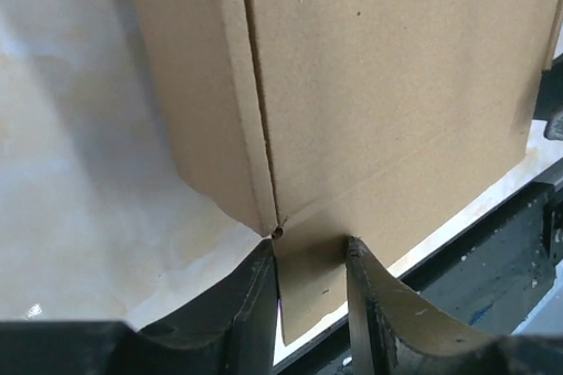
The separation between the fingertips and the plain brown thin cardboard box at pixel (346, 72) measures 62 mm.
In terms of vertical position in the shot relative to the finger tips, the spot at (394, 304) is further down.
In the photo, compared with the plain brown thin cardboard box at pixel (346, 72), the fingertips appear lower.
